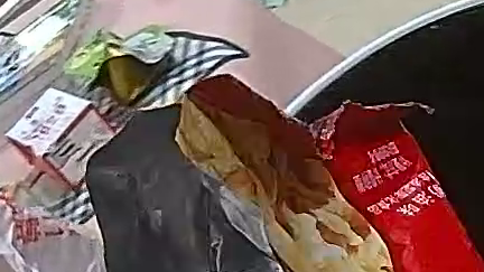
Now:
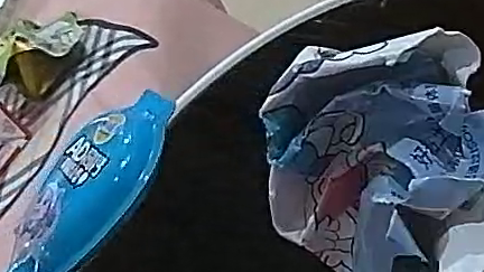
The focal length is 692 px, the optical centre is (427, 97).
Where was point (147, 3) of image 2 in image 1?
[232, 17]
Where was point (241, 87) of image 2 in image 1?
[354, 89]
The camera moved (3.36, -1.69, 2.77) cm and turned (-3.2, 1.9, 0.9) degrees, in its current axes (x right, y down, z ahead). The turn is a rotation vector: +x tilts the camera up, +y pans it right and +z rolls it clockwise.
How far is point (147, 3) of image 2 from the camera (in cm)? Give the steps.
In image 1: (232, 17)
Lens distortion: too large to triangulate
Depth ≈ 43.7 cm
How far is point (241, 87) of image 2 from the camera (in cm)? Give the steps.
In image 1: (354, 89)
Lens distortion: too large to triangulate
Depth ≈ 26.2 cm
